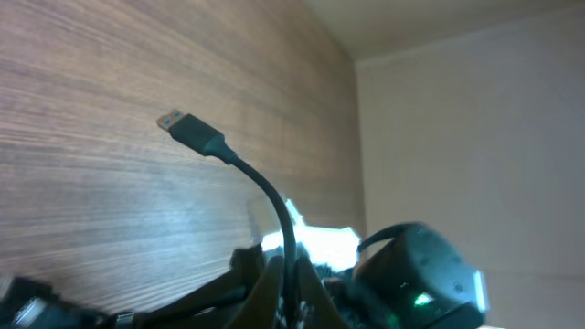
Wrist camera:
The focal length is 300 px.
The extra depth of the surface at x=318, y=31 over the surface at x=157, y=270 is 0.413 m.
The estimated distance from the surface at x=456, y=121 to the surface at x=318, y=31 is 0.444 m.
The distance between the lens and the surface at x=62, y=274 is 0.227 m.
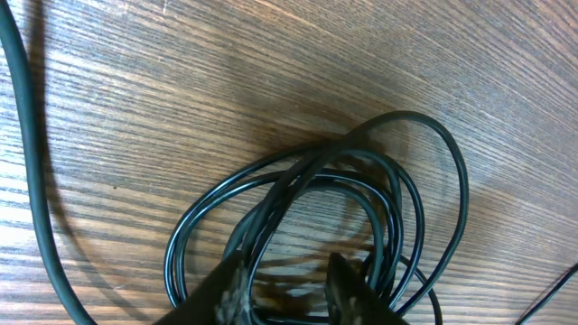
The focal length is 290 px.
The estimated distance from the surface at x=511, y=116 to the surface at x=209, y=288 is 0.164 m.
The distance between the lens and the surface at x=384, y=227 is 0.147 m.
